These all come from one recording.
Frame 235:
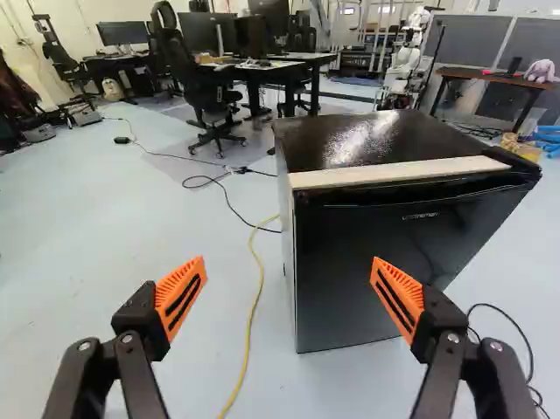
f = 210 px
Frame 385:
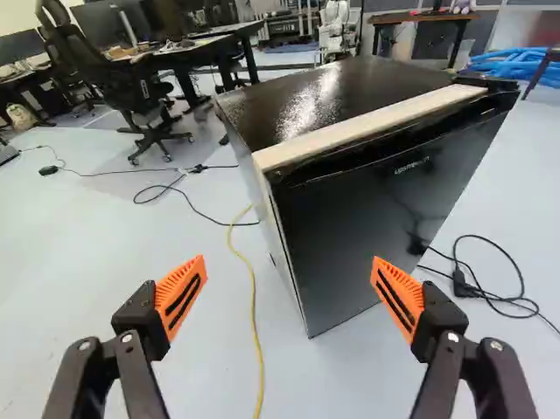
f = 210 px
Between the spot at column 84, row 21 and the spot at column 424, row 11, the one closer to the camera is the spot at column 84, row 21.
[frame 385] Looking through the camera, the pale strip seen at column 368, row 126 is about 0.32 m away.
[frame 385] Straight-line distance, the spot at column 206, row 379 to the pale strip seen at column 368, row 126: 0.97 m.
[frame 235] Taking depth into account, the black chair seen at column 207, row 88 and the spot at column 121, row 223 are 1.26 m apart.
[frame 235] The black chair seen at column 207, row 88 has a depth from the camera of 1.73 m.
